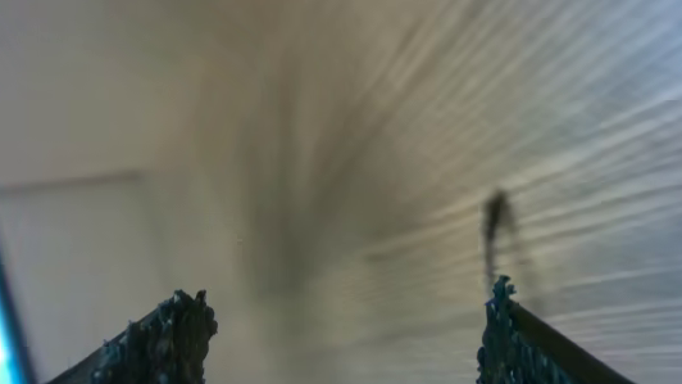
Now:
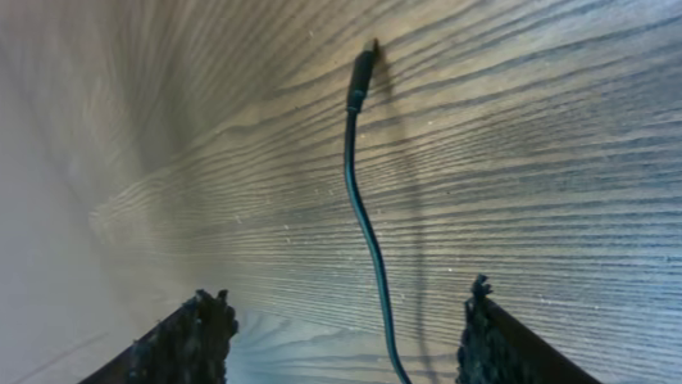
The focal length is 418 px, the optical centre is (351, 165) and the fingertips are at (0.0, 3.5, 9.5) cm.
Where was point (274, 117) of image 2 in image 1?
[412, 244]
